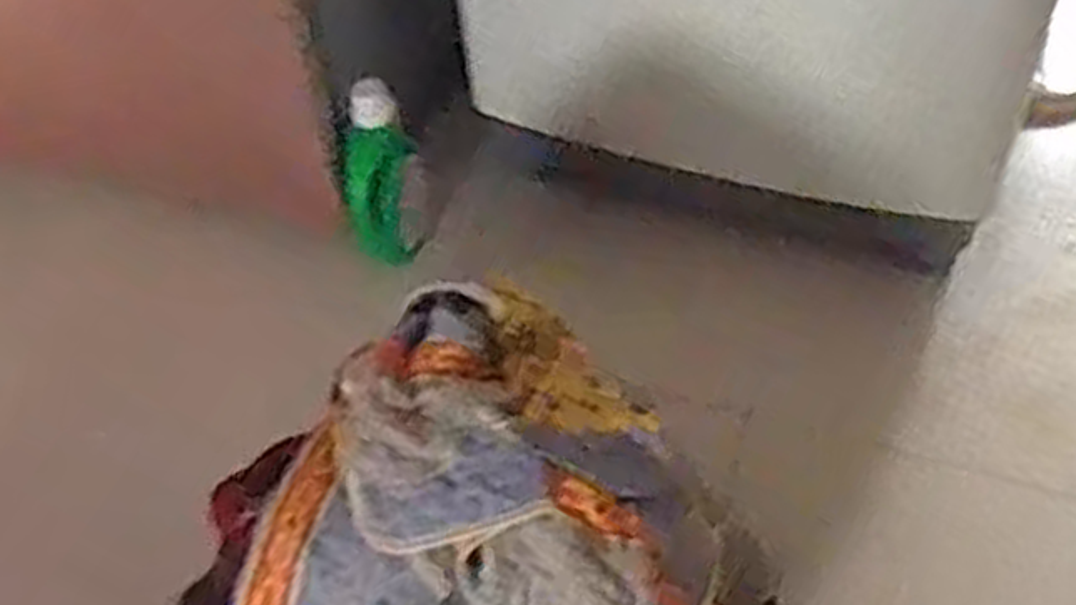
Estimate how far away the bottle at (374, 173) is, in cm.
183.1
